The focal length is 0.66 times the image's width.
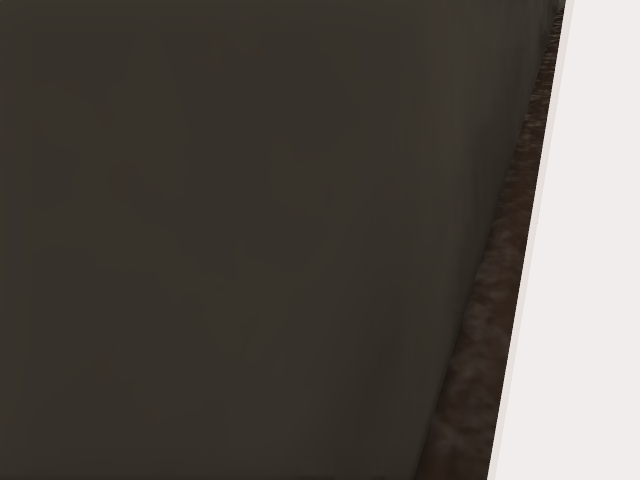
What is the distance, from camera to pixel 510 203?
1.124m

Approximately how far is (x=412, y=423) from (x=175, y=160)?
49.5 cm

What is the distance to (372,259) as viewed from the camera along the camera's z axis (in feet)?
1.001

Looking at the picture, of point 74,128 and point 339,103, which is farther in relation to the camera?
point 339,103

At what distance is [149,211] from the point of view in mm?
124

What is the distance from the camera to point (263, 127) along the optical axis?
16.7 cm

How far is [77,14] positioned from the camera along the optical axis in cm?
9.8

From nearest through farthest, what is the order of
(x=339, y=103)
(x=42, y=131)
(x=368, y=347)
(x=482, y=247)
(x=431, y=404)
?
(x=42, y=131) < (x=339, y=103) < (x=368, y=347) < (x=431, y=404) < (x=482, y=247)

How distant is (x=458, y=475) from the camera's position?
1.933 feet

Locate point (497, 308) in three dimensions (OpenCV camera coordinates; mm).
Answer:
(344, 133, 830)

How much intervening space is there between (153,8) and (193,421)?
13.5cm

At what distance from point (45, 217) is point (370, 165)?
0.205 meters

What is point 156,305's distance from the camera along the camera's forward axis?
0.132m

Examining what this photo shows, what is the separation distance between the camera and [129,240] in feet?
0.393

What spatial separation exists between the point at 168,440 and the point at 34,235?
0.281 feet

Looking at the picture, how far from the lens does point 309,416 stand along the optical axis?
248 mm

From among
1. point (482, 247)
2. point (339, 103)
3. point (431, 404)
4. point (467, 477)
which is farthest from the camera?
point (482, 247)

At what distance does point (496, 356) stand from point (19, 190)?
2.542 feet

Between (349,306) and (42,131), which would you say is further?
(349,306)

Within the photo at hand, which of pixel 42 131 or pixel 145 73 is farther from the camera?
pixel 145 73

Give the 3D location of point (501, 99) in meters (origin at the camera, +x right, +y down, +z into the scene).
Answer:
(0.363, -0.281, 0.856)

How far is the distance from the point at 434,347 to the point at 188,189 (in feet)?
1.704

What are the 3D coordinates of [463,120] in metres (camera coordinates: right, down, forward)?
(0.178, -0.149, 0.532)
